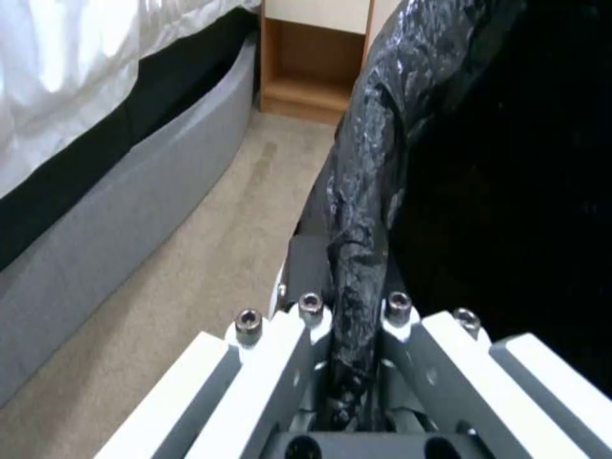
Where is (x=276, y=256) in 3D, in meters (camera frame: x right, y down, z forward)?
(-0.069, 0.049, 0.750)

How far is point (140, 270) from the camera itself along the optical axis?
2.227ft

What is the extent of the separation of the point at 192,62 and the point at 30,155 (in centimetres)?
46.6

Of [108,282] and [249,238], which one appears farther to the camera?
[249,238]

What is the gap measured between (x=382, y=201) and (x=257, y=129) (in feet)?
3.648

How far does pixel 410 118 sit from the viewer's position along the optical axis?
4.51 inches

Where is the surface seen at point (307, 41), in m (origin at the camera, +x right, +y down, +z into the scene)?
(0.008, -0.632, 1.398)

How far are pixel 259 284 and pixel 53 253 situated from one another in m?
0.364

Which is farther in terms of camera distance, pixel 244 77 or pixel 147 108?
pixel 244 77

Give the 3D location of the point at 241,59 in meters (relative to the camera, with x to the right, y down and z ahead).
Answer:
(-0.223, -0.439, 1.075)

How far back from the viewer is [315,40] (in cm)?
138.9

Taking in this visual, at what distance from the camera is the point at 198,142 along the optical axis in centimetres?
79.1

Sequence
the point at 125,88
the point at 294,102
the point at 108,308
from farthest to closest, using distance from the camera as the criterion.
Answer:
the point at 294,102
the point at 108,308
the point at 125,88

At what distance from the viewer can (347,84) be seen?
137.3 cm

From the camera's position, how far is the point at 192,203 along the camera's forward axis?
81.7 cm

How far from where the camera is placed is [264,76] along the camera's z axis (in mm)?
1214

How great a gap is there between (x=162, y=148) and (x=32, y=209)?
11.11 inches

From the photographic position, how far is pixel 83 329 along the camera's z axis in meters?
0.572

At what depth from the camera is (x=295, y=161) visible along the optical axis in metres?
1.046

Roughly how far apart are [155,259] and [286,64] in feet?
3.301

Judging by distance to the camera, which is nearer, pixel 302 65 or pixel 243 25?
pixel 243 25

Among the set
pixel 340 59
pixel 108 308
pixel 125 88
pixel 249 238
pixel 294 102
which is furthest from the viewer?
pixel 340 59

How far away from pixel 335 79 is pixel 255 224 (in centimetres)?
81.3
